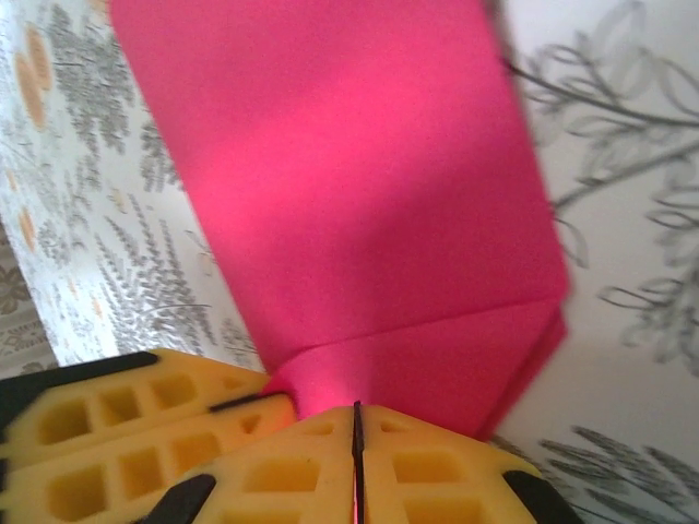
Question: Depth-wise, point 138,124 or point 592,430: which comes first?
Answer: Looks like point 592,430.

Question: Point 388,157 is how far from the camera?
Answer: 74 millimetres from the camera.

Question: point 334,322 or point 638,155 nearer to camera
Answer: Point 638,155 is the nearer one.

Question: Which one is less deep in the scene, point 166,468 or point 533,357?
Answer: It looks like point 533,357 is nearer.

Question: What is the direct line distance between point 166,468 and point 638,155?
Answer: I get 104 millimetres.

